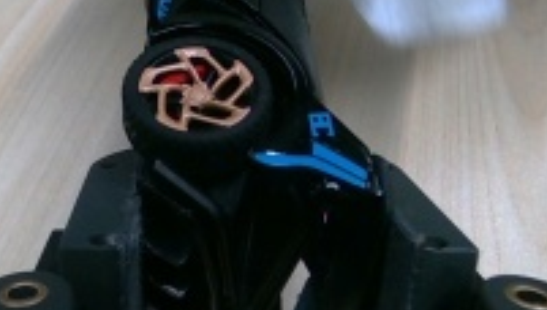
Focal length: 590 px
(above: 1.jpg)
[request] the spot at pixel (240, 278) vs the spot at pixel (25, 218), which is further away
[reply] The spot at pixel (25, 218).
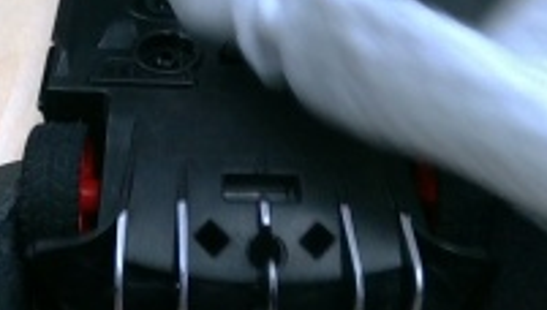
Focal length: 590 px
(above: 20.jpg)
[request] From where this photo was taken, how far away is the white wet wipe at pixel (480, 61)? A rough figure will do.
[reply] Roughly 64 mm.
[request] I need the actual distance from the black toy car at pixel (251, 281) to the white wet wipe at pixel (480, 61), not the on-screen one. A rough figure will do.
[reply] Roughly 34 mm.
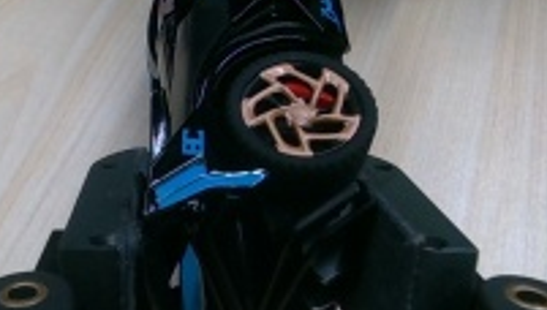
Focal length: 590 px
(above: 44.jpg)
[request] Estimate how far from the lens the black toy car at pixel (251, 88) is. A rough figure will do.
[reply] Roughly 82 mm.
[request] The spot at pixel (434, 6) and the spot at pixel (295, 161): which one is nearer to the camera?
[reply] The spot at pixel (295, 161).
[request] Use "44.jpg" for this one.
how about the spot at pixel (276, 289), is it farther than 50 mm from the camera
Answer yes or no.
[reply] Yes.
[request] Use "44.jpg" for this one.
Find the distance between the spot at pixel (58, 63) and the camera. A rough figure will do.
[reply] Roughly 175 mm.
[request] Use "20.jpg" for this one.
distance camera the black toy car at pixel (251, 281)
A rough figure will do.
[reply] Roughly 69 mm.
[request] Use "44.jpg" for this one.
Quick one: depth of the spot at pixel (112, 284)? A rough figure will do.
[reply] Roughly 71 mm.
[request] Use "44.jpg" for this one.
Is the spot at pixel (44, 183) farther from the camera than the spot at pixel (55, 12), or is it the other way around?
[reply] The spot at pixel (55, 12).
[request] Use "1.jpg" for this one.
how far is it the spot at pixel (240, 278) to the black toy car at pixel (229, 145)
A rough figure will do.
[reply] Roughly 20 mm.
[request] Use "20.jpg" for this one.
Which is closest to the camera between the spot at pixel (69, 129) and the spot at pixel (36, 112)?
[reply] The spot at pixel (69, 129).
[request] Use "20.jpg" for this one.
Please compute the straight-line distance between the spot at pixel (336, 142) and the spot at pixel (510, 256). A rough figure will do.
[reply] Roughly 26 mm.
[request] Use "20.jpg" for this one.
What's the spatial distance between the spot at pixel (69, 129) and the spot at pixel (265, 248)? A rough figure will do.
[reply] Roughly 31 mm.
